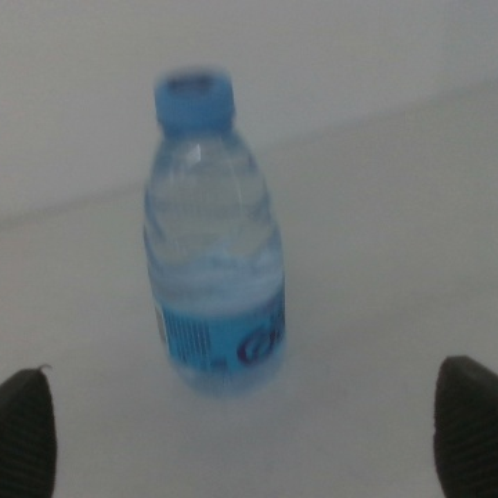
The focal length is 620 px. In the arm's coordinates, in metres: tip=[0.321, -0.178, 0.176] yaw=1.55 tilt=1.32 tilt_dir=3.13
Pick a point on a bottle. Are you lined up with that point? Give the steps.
Bottle: at (212, 249)
Going straight down, the gripper lands: below the picture
Offset right in the picture ≈ -0.011 m
Offset up in the picture ≈ 0.140 m
Picture right, in the arm's axes = (cos(yaw), sin(yaw)) = (cos(1.55), sin(1.55)) = (0.021, 1.000)
Picture up, in the arm's axes = (-sin(yaw), cos(yaw)) = (-1.000, 0.021)
Move = offset right × picture right + offset up × picture up = -0.011 × (0.021, 1.000) + 0.140 × (-1.000, 0.021) = (-0.140, -0.008) m
Target = tip + move = (0.321, -0.178) + (-0.140, -0.008) = (0.181, -0.186) m
Length of the move = √((-0.140)² + (-0.008)²) = 0.140 m
Lined up (within 0.02 m)? 0.140 ≥ 0.02, so no
